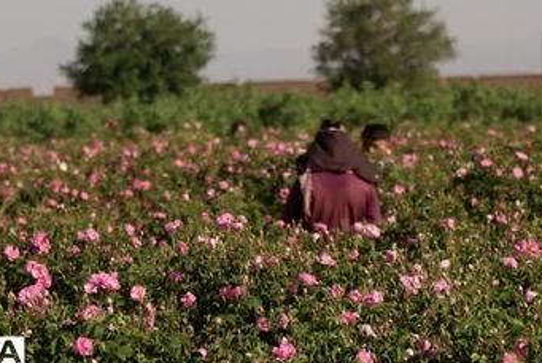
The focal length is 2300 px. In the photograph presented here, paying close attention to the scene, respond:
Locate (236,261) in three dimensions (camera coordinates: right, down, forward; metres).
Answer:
(-0.19, 0.44, 12.49)

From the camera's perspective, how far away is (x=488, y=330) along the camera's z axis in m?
9.40

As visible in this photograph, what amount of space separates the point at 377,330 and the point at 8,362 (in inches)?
64.7

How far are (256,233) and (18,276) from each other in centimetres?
412

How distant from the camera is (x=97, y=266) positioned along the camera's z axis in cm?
1332

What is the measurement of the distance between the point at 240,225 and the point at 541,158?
737 cm

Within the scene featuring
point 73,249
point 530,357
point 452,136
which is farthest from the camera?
point 452,136

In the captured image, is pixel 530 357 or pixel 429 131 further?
pixel 429 131

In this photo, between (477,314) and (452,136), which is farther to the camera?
(452,136)

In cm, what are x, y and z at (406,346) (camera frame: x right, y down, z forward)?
(56, 68, 954)

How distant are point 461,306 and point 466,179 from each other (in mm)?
10826

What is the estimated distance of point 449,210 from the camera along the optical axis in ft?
61.2

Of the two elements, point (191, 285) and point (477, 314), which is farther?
point (191, 285)

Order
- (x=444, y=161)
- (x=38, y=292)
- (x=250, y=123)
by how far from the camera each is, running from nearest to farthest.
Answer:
(x=38, y=292) → (x=444, y=161) → (x=250, y=123)

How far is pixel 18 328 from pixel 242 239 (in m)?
3.11

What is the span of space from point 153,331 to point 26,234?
5.09m

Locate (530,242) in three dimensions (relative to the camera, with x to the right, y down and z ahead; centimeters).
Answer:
(147, 35, 1302)

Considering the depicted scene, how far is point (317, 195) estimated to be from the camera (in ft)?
55.2

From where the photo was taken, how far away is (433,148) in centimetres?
2509

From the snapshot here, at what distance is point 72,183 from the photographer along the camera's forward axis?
913 inches

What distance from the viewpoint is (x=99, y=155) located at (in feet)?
84.1

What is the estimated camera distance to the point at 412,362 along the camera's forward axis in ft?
30.3

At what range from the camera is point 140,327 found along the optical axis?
10.7 m
